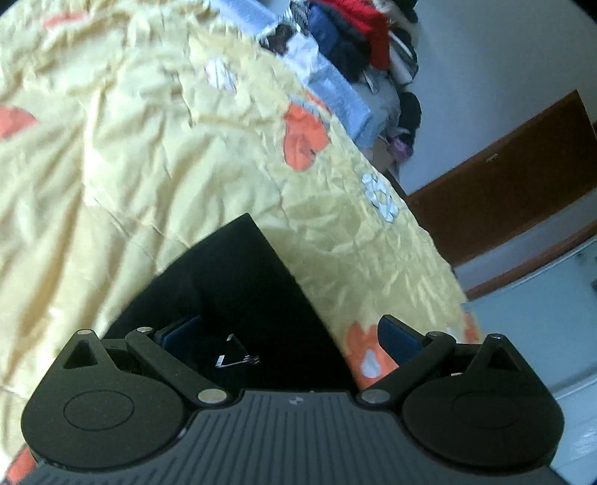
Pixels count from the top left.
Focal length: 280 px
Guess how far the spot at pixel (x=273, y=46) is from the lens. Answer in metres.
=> 0.54m
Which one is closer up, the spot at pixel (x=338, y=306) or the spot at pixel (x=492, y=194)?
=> The spot at pixel (x=338, y=306)
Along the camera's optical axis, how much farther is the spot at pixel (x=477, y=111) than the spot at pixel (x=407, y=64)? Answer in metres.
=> 0.22m
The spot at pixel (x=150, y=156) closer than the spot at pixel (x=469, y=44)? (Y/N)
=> Y
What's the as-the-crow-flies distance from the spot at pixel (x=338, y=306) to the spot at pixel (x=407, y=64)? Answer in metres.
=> 1.90m
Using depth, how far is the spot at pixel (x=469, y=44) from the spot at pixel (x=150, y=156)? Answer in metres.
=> 2.42m
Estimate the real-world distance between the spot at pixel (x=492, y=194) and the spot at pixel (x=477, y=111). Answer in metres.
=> 0.72m
